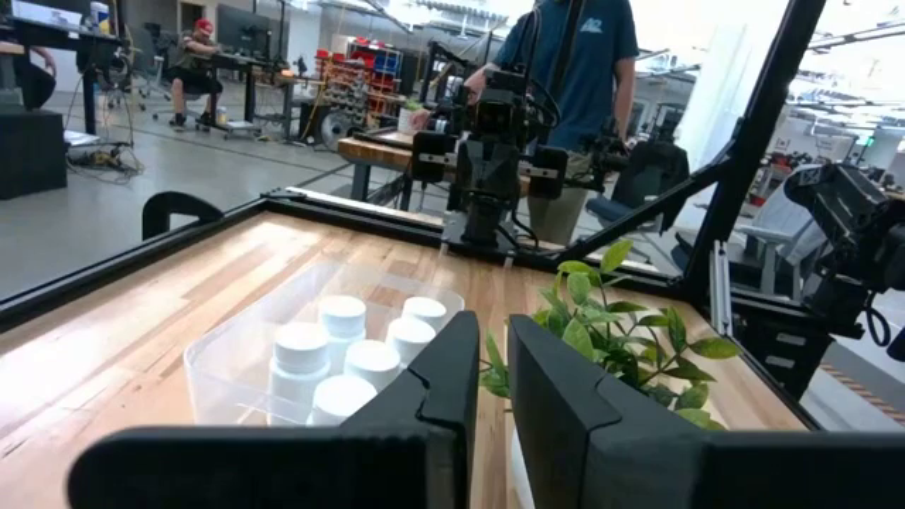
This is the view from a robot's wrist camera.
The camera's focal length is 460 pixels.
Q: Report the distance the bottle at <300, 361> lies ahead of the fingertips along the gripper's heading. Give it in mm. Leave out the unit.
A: 162
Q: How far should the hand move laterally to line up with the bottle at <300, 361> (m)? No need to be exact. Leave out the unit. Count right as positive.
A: -0.11
